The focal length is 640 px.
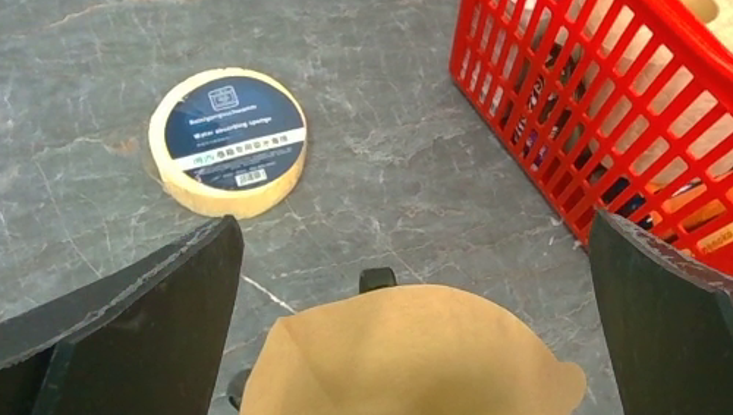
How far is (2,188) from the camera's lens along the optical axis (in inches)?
17.77

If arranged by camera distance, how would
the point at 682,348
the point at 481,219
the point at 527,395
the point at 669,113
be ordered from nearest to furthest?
the point at 682,348, the point at 527,395, the point at 669,113, the point at 481,219

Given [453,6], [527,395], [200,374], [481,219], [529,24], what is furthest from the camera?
[453,6]

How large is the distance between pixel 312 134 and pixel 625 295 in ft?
1.310

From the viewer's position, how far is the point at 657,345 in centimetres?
10.6

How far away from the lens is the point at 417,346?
0.262 meters

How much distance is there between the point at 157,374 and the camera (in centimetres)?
10.7

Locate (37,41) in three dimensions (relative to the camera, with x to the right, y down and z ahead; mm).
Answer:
(-256, -131, 508)

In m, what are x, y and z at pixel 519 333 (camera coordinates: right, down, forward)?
(0.059, 0.048, 0.245)

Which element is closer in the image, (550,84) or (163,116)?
(550,84)

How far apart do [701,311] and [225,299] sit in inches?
3.71

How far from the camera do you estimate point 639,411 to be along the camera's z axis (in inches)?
4.61

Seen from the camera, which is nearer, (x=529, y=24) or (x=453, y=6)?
(x=529, y=24)

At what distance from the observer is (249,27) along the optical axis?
545mm

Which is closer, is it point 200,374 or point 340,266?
point 200,374

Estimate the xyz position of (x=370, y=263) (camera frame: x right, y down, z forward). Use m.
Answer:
(0.004, 0.039, 0.462)

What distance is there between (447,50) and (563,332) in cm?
26.6

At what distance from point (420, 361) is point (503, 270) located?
0.736 ft

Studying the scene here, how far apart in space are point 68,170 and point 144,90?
0.276ft

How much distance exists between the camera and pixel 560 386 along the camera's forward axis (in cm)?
22.9

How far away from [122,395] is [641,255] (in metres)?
0.089

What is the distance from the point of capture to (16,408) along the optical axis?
7.1 centimetres

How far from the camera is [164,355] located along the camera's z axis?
109 mm
